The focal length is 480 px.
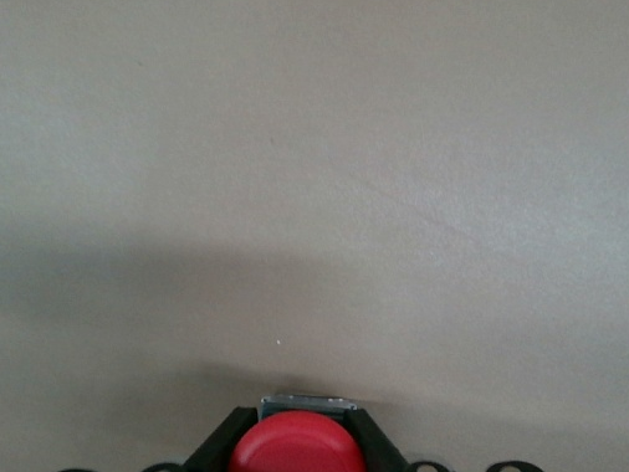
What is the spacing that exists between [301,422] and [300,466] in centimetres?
1.1

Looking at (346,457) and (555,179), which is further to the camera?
(555,179)

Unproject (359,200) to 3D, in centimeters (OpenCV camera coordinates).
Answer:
(1.9, -1.5, 19.9)

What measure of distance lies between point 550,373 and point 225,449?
140 millimetres

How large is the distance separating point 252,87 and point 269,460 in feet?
0.466

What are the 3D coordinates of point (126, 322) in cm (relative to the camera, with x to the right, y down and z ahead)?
(-7.7, 3.5, 19.9)

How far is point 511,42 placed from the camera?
0.200 meters

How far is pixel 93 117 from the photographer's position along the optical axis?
20.0 centimetres

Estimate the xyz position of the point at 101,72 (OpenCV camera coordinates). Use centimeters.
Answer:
(-8.7, -6.7, 20.1)

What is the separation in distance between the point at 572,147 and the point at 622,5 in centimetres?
6.4

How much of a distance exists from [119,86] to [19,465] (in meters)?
0.160

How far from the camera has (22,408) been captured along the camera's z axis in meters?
0.198

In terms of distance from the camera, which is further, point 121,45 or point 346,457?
point 121,45

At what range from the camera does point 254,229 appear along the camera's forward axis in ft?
0.654

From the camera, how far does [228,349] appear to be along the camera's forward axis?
198 mm

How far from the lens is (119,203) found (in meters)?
0.200

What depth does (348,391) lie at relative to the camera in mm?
198

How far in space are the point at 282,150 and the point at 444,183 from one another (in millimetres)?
68

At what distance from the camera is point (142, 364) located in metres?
0.198

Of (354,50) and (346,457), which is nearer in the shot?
(346,457)

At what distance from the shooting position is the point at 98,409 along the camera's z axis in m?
0.198
